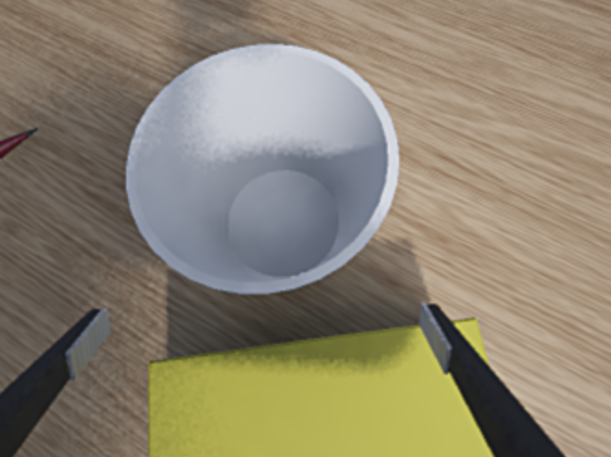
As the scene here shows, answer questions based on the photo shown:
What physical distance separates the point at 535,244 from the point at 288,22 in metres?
0.182

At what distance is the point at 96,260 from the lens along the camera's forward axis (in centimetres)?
19.8

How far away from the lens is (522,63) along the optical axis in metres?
0.217

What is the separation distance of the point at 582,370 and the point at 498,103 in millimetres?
131

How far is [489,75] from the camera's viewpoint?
0.709 feet

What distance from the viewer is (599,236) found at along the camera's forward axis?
0.190 m

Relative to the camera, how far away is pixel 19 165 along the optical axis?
21.4cm

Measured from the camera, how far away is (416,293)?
18.7 centimetres

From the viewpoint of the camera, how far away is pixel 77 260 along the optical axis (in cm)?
19.8

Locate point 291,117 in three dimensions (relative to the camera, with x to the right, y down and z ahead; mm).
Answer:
(-6, -47, 165)

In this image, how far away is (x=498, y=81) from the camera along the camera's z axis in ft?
0.705

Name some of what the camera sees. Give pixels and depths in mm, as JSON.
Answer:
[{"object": "block", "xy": [313, 410], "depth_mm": 131}, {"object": "cup", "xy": [262, 169], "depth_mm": 197}]

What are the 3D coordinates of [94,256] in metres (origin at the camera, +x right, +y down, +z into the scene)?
(-0.106, 0.014, 0.198)
